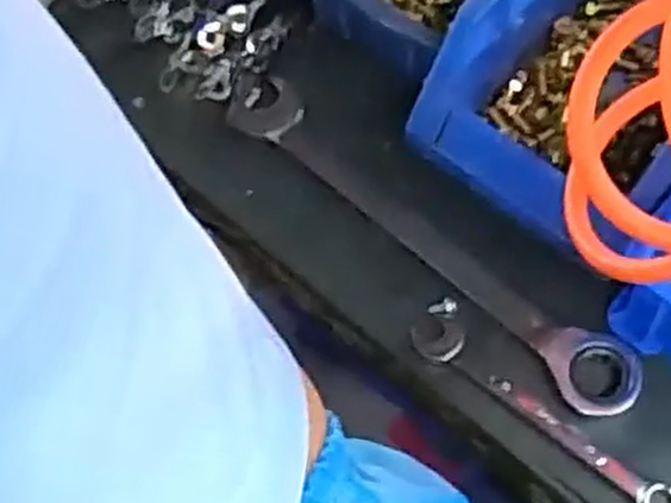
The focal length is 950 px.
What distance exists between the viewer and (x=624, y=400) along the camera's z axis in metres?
0.382

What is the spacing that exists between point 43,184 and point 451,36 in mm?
242

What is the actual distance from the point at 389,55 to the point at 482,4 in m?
0.086

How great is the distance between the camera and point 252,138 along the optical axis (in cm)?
46.0

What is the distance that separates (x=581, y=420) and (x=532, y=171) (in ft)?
0.349

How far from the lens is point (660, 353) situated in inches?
15.49

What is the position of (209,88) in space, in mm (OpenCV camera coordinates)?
(-61, -80, 476)

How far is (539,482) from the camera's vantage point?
14.91 inches

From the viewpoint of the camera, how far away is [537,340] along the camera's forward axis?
0.399 meters

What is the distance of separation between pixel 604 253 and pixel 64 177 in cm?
17.9

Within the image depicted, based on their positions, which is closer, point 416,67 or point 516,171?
point 516,171

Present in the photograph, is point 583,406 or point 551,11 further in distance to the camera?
point 551,11

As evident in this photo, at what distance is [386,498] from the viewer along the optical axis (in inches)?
10.63

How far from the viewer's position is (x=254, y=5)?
1.576ft

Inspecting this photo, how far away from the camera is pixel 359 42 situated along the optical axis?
18.70 inches

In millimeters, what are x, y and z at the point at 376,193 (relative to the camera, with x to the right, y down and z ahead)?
(19, -27, 437)

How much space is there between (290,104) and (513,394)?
0.583 feet

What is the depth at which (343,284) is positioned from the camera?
16.93 inches

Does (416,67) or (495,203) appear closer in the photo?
(495,203)

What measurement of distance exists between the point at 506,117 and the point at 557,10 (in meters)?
0.060

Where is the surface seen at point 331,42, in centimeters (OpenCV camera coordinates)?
(-0.2, -10.5, 47.7)
